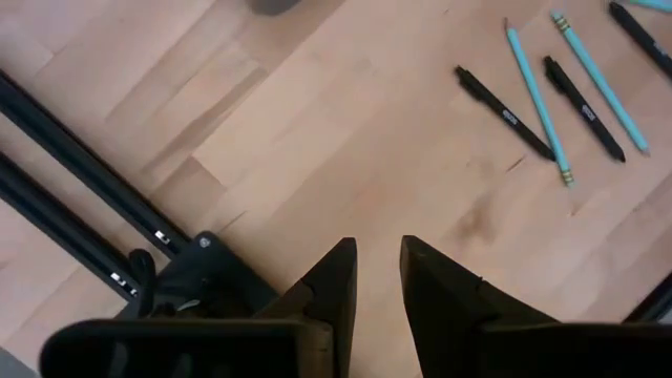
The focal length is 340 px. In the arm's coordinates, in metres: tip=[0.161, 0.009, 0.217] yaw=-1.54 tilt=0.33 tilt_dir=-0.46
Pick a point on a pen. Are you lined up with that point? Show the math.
Pen: pixel (504, 109)
Spot straight below the gripper: (313, 198)
Offset right in the image: about 0.190 m
Offset up in the image: about 0.086 m
Image right, in the arm's axes = (cos(yaw), sin(yaw)) = (cos(-1.54), sin(-1.54)) = (0.031, -1.000)
Image up, in the arm's axes = (-sin(yaw), cos(yaw)) = (1.000, 0.031)
Move = offset right * image right + offset up * image up = 0.190 * (0.031, -1.000) + 0.086 * (1.000, 0.031) = (0.092, -0.187) m
Target = tip + move = (0.161, 0.009) + (0.092, -0.187) = (0.253, -0.178) m
Length of the move = sqrt(0.092^2 + (-0.187)^2) = 0.208 m
Lined up (within 0.02 m)? 0.208 >= 0.02, so no
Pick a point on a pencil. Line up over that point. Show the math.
Pencil: pixel (538, 100)
Spot straight below the gripper: (313, 198)
Offset right in the image: about 0.229 m
Offset up in the image: about 0.097 m
Image right, in the arm's axes = (cos(yaw), sin(yaw)) = (cos(-1.54), sin(-1.54)) = (0.031, -1.000)
Image up, in the arm's axes = (-sin(yaw), cos(yaw)) = (1.000, 0.031)
Move = offset right * image right + offset up * image up = 0.229 * (0.031, -1.000) + 0.097 * (1.000, 0.031) = (0.104, -0.226) m
Target = tip + move = (0.161, 0.009) + (0.104, -0.226) = (0.265, -0.217) m
Length of the move = sqrt(0.104^2 + (-0.226)^2) = 0.249 m
Lined up already (within 0.02 m)? 0.249 >= 0.02, so no
